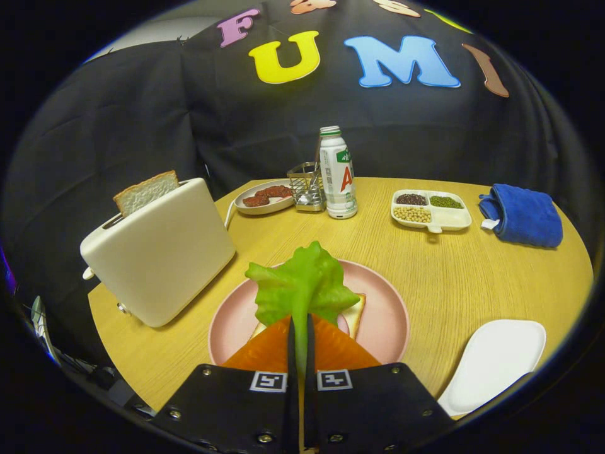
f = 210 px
the bread slice at pixel x=150, y=190 distance to camera: 23.2 cm
object width the white bottle at pixel x=335, y=155: 5.7 cm
the white toaster at pixel x=159, y=251 to the bread slice at pixel x=150, y=190 straight line: 10.6 cm
deeper of the white bottle at pixel x=335, y=155 and the white toaster at pixel x=159, y=251: The white bottle
